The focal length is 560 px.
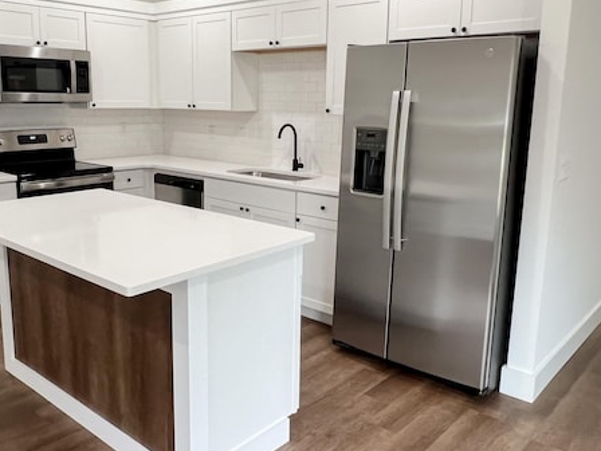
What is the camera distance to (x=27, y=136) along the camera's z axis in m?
4.31

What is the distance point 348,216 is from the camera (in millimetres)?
3193

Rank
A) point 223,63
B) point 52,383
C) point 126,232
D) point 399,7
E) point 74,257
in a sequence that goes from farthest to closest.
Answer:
1. point 223,63
2. point 399,7
3. point 52,383
4. point 126,232
5. point 74,257

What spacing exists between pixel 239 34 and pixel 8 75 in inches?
67.7

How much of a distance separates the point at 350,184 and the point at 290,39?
142 cm

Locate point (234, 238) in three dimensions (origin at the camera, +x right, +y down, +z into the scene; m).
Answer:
(-0.26, 0.05, 2.22)

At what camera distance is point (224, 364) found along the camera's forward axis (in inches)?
83.8

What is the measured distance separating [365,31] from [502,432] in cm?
240

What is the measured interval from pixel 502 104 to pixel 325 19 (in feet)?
5.32

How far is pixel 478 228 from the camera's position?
9.00 feet

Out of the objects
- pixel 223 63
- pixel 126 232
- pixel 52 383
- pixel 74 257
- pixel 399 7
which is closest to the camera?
pixel 74 257

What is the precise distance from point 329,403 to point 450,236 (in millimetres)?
1010

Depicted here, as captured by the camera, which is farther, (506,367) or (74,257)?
(506,367)

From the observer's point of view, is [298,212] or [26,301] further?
[298,212]

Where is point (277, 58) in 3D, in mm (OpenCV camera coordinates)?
(-192, -1351, 4504)

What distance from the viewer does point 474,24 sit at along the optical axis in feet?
10.4

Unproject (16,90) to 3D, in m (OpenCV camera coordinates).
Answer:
(-2.07, -0.98, 3.95)

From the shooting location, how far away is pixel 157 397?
6.99 feet

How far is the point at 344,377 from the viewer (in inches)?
122

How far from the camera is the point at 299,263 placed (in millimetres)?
2377

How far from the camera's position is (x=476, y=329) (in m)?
2.84

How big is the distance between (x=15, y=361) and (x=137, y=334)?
1.19 metres

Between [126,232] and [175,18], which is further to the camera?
[175,18]
